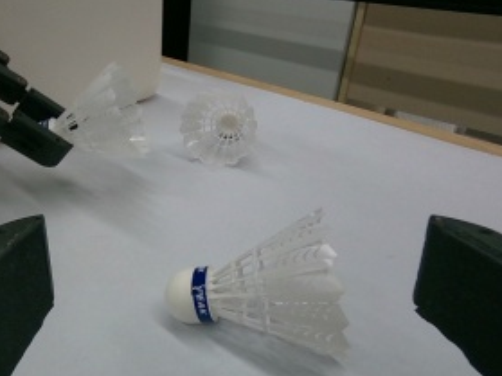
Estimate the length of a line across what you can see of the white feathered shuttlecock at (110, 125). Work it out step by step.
Real span ≈ 5.5 cm
Edge pixels: (81, 94), (137, 154)
Span in the image = √((137 − 81)² + (154 − 94)²) = 82 px
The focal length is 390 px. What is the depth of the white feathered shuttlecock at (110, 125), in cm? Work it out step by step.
Distance = focal length × real span / span in the image = 390 × 5.5 / 82 = 26.2 cm
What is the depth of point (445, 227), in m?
0.085
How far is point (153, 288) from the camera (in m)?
0.207
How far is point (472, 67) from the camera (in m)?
1.192
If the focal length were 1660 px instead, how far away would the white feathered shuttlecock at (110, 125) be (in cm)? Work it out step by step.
Distance = focal length × real span / span in the image = 1660 × 5.5 / 82 = 111.3 cm
